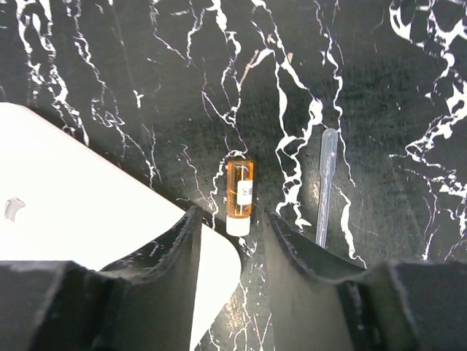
- Viewed from the camera, which direction does the amber vial at x=238, y=168 move if it trades places with the plastic pipette at x=330, y=135: left or right?
= right
- From the camera's spot, on which side of the white lid at x=237, y=227 should I tell someone to look for the plastic pipette at x=330, y=135, right or left?
= right
- In image coordinates where y increases downward, which object has the bigger y value: the white lid at x=237, y=227 or the plastic pipette at x=330, y=135?
= the white lid
